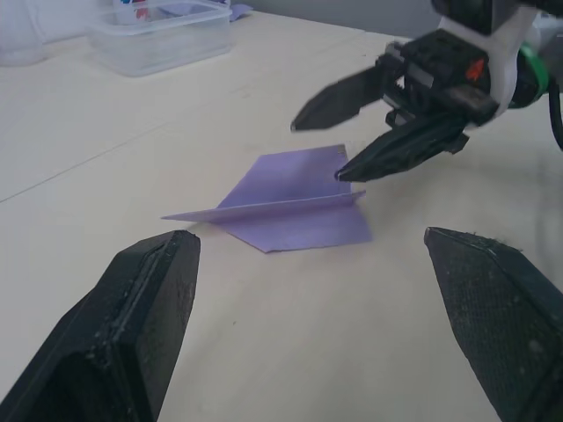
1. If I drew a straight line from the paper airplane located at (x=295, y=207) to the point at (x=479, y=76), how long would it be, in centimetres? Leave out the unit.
13.7
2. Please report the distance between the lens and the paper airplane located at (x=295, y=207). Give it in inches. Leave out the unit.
9.7
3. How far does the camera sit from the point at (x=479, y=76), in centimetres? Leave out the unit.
19.2
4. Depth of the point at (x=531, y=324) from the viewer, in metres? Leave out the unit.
0.061
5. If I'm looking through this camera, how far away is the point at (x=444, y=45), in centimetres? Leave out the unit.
19.4
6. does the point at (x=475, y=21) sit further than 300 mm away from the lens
no
